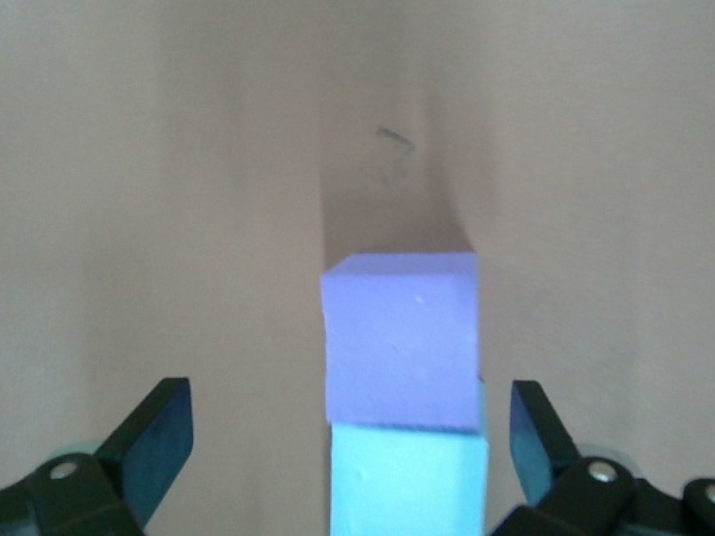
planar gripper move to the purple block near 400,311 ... Right: 0.6 in, up: 0.7 in.
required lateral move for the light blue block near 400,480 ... Right.
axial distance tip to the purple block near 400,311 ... 1.7 in.
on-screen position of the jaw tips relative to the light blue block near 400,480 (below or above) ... Above.
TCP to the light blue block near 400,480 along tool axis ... 1.6 in.
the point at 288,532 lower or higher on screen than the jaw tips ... Lower.
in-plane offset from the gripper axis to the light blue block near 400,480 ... Right: 0.6 in, down: 1.9 in.
